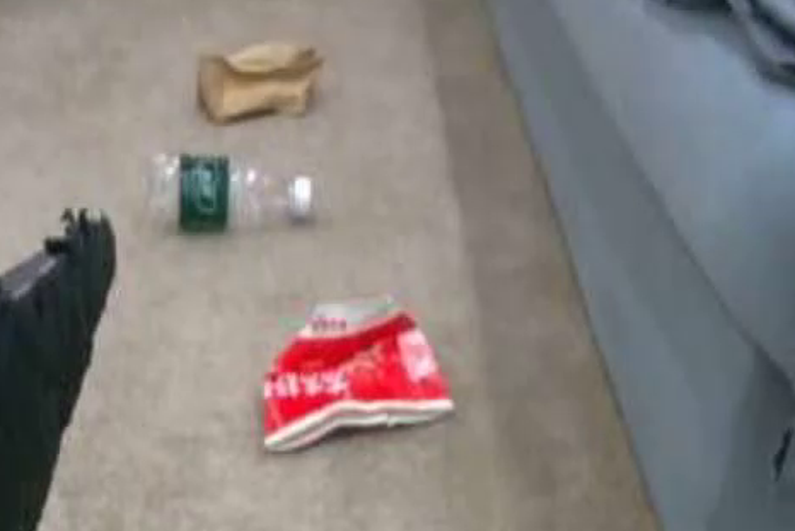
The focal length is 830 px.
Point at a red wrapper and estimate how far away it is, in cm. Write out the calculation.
Position in the image: (353, 376)
Endpoints: (263, 386), (434, 351)
Size in the image = sqrt((434 - 263)^2 + (386 - 351)^2) = 175 px
Physical size ≈ 15.7 cm
Depth = focal length * physical size / size in the image = 830 * 15.7 / 175 = 74.5 cm
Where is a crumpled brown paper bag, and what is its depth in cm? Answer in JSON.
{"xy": [256, 82], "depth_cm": 117.0}
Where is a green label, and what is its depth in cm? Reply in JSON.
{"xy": [203, 195], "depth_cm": 90.5}
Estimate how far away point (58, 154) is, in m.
1.03
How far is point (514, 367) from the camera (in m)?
0.81
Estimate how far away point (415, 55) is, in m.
1.41
